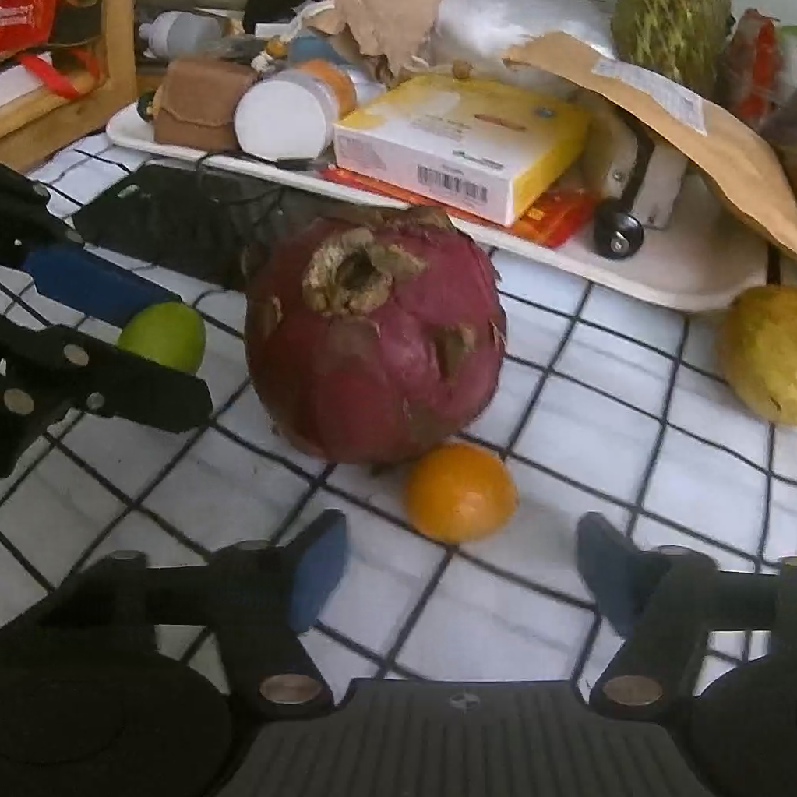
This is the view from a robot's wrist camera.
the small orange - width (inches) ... 1.2
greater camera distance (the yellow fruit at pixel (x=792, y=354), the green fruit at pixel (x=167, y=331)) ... yellow fruit
